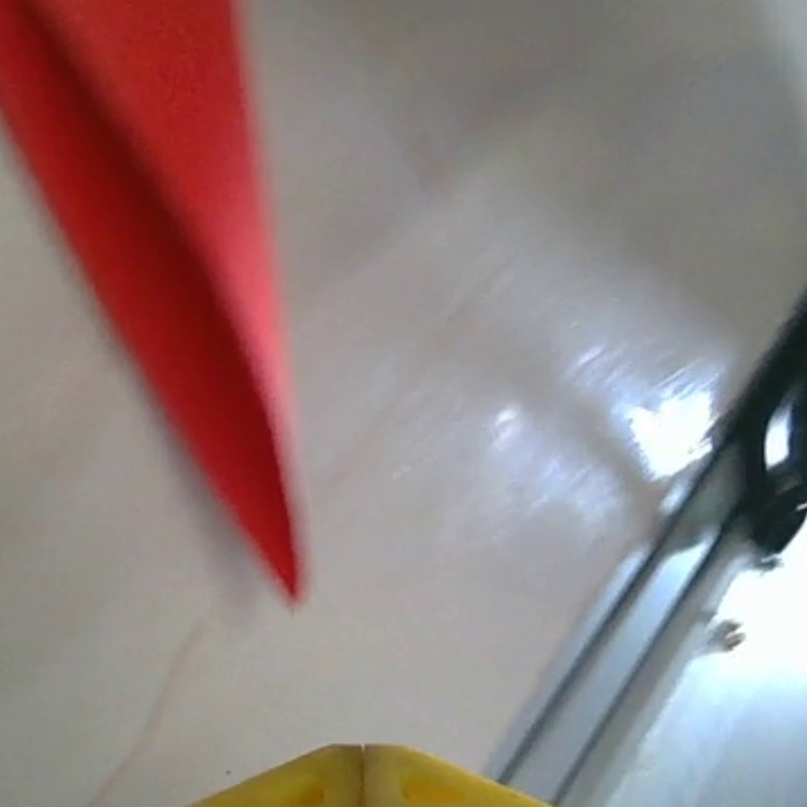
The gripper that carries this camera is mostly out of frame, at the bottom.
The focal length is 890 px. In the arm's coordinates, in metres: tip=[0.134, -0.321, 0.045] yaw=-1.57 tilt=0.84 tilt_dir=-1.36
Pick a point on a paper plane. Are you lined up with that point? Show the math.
Paper plane: pixel (168, 215)
Spot straight below the gripper: (140, 663)
Error right in the image ≈ 0.008 m
Error up in the image ≈ 0.058 m
Image right, in the arm's axes = (cos(yaw), sin(yaw)) = (cos(-1.57), sin(-1.57)) = (0.001, -1.000)
Image up, in the arm's axes = (-sin(yaw), cos(yaw)) = (1.000, 0.001)
Move = error right × image right + error up × image up = 0.008 × (0.001, -1.000) + 0.058 × (1.000, 0.001) = (0.058, -0.008) m
Target = tip + move = (0.134, -0.321) + (0.058, -0.008) = (0.192, -0.329) m
Distance to move = √(0.058² + (-0.008)²) = 0.059 m
Lined up (within 0.02 m)? 0.059 ≥ 0.02, so no
